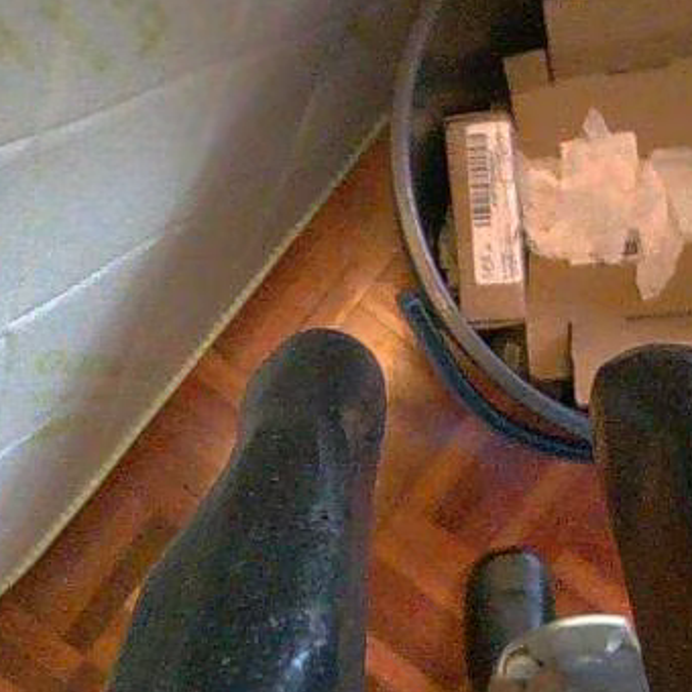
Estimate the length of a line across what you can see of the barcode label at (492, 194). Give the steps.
Real size ≈ 9.7 cm
Opposite edges: (486, 123), (500, 283)
Apparent size = √((500 − 486)² + (283 − 123)²) = 161 px
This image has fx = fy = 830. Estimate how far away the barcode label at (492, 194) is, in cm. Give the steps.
Distance = focal length × real size ÷ apparent size = 830 × 9.7 ÷ 161 = 50.0 cm
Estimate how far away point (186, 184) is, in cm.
43.0
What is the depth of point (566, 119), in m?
0.525
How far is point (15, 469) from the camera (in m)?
0.498
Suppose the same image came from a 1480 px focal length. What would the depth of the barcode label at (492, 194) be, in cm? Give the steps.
Distance = focal length × real size ÷ apparent size = 1480 × 9.7 ÷ 161 = 89.2 cm
